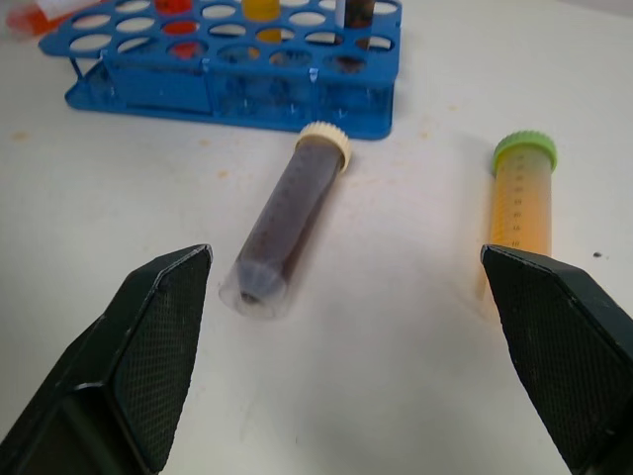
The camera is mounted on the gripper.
Relative to the camera, the surface at <409, 237> sits at a depth of 8.6 inches.
Checking the surface at <121, 295> against the surface at <211, 204>, the one with less depth is the surface at <121, 295>.
The distance between the lens and the surface at <591, 323> is 2.5 inches.
Between the surface at <121, 72> and the surface at <565, 308>, the lens is nearest to the surface at <565, 308>.
From where the picture was taken, the surface at <416, 105> is about 11.7 inches away.
Between the surface at <565, 308> and the surface at <409, 237>, the distance is 5.9 inches.
The real-world distance between the surface at <121, 72> and the surface at <416, 105> is approximately 8.3 inches.
